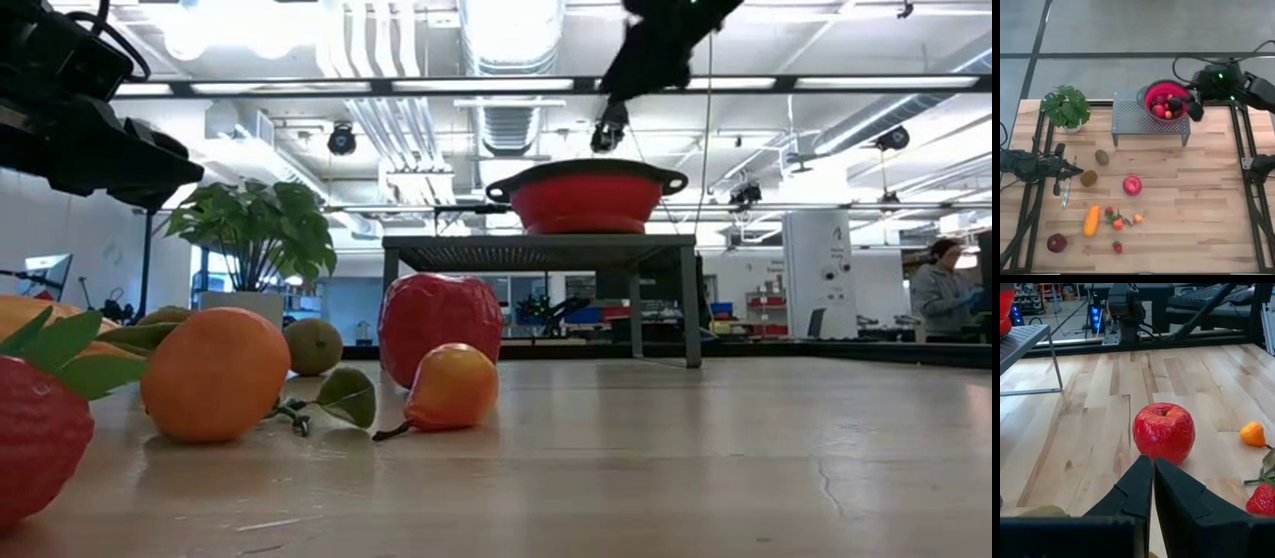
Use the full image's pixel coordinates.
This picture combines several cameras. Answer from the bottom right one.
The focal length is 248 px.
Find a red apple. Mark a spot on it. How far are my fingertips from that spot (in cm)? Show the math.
Where the fingertips would meet: pixel (1152, 466), depth ~ 11.0 cm
Red apple: pixel (1164, 432), depth ~ 28.8 cm
Ahead = object depth - fingertip depth = 28.8 - 11.0 = 17.8 cm
Right of the fingertips ~ 3.1 cm
Down from the fingertips ~ -0.9 cm
Total distance = sqrt(ahead**2 + right**2 + down**2) = sqrt(17.8**2 + 3.1**2 + (-0.9)**2) = 18.1 cm
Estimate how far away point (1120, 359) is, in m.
0.676
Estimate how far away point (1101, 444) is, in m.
0.396
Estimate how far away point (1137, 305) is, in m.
0.711
